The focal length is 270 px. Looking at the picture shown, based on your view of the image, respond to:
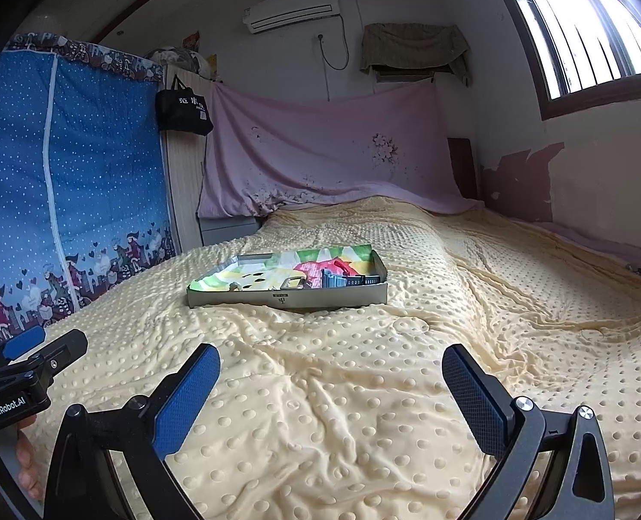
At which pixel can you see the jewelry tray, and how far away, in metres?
[283,300], 0.403 metres

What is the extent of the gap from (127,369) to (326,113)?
1.901 metres

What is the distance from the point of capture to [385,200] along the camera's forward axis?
1.339m

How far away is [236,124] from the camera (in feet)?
5.643

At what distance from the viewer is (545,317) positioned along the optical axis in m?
0.346

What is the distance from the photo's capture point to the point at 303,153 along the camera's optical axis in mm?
1733

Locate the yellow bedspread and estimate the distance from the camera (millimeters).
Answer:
(455,324), 315 millimeters

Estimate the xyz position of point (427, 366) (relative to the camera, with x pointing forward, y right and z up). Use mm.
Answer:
(232, 107, -106)

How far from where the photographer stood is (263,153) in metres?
1.693

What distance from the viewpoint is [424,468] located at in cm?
12.9

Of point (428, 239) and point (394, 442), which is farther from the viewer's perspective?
point (428, 239)

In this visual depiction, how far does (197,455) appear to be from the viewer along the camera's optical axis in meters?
0.139

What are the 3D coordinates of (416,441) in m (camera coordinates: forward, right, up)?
(0.152, 0.070, -0.134)

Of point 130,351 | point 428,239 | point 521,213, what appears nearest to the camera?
point 130,351

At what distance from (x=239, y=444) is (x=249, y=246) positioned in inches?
30.50

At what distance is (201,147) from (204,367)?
1931 millimetres

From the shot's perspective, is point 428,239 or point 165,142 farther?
point 165,142

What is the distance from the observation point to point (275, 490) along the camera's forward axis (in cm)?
12.5

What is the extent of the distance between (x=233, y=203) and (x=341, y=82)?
119.4 cm
